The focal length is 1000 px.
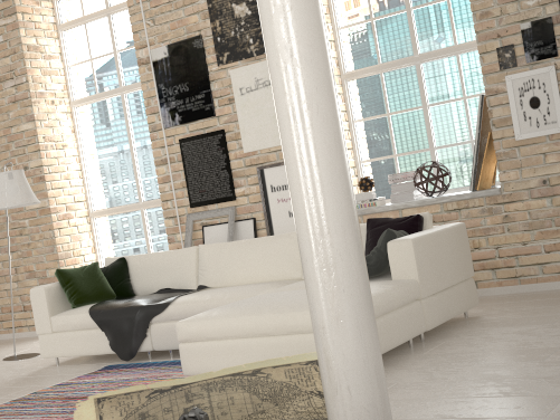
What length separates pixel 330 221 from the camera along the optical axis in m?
3.82

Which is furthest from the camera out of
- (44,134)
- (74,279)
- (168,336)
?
(44,134)

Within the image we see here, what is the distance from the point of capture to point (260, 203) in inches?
368

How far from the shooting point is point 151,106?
9820mm

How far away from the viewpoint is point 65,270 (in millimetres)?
8138

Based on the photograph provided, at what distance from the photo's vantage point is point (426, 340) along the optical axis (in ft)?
21.9

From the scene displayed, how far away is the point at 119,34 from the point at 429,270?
539 centimetres

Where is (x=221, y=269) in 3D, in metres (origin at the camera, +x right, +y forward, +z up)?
(-0.46, 8.00, -0.48)

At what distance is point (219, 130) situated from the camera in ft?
31.0

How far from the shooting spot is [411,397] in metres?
5.00

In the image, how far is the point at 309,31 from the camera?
3.82m

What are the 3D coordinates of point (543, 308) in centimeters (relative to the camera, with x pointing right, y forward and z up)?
(178, 730, -69)

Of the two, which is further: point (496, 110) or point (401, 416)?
point (496, 110)

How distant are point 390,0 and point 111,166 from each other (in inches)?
139

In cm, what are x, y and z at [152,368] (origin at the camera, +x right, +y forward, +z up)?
(-91, 712, -114)

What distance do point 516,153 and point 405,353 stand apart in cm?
265

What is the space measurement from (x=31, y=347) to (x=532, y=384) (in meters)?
5.96

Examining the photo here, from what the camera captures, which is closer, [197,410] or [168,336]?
[197,410]

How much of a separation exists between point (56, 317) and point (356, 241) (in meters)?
4.59

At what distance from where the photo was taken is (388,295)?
19.9 ft

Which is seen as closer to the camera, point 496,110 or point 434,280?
point 434,280

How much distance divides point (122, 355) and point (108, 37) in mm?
4470

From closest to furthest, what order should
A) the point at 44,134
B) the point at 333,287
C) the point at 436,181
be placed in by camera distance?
the point at 333,287, the point at 436,181, the point at 44,134
